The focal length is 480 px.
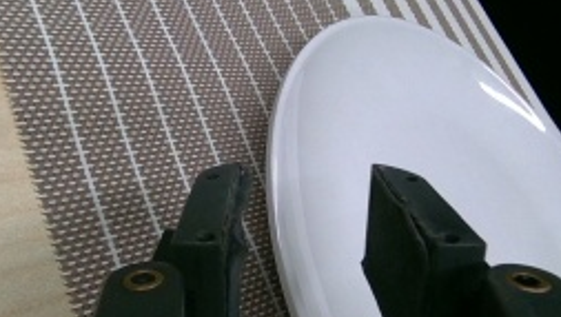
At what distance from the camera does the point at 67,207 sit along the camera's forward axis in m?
0.11

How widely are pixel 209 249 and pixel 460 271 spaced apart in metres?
0.04

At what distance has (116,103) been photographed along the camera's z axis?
5.19 inches

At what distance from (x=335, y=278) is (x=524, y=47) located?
0.979 ft

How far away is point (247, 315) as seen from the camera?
0.12 m

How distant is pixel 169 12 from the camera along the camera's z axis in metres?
0.16

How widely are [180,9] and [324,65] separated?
0.174 feet

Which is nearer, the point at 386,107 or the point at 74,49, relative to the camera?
the point at 74,49

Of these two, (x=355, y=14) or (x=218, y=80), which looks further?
(x=355, y=14)

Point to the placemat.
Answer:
[129, 58]

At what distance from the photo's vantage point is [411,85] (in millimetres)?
211

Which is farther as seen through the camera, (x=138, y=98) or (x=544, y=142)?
(x=544, y=142)

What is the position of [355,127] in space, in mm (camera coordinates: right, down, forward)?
(27, -11, 177)

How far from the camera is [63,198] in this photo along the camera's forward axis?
0.11 metres

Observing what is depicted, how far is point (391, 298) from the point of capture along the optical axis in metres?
0.08

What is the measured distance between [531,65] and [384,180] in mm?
318

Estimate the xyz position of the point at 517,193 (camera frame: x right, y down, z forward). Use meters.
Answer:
(0.112, 0.017, 0.230)

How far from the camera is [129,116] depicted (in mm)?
133

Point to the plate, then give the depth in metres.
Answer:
[415, 138], 0.203 metres
